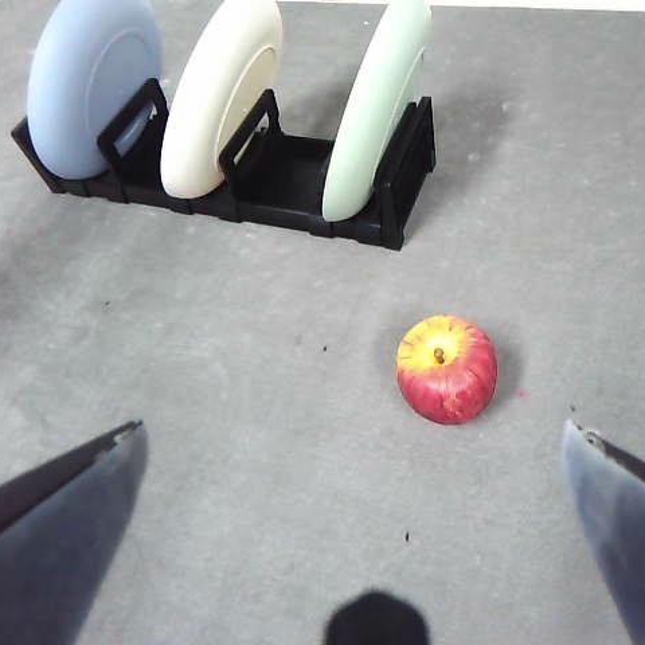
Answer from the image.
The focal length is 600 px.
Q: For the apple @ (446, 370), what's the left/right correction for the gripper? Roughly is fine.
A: From here, 5 centimeters right.
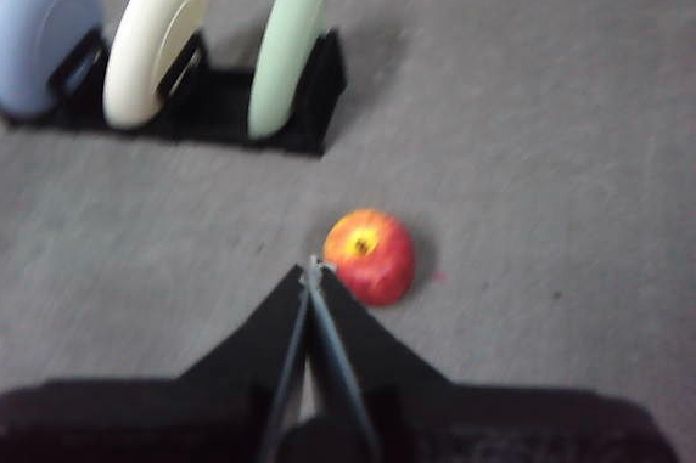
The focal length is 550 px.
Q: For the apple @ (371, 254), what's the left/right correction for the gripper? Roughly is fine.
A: From here, 4 centimeters right.
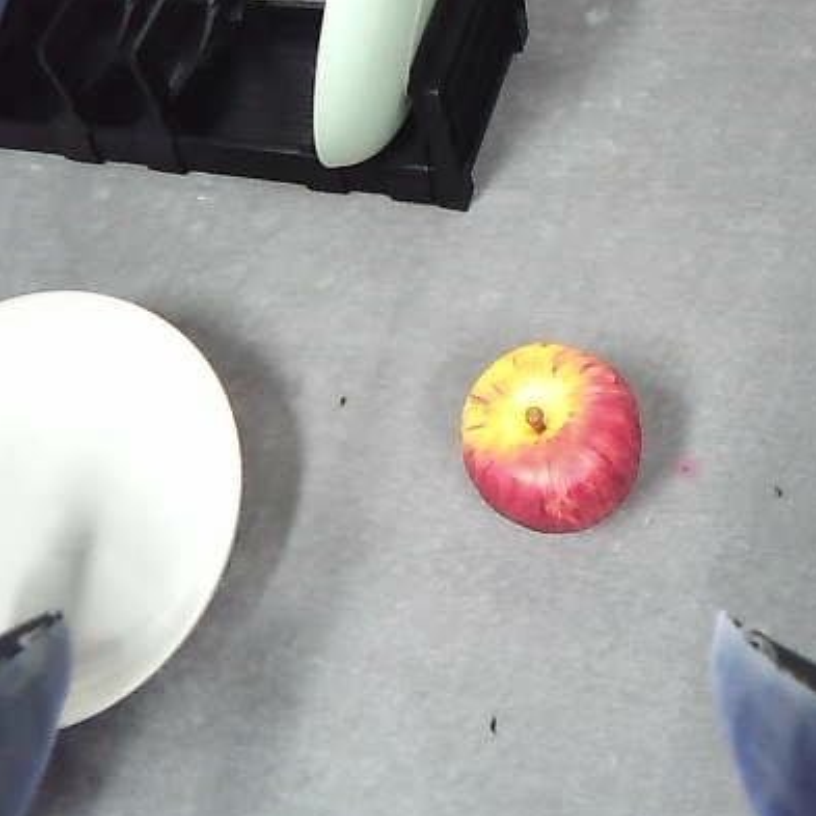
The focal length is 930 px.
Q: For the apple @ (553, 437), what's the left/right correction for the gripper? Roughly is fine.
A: From here, 5 centimeters right.
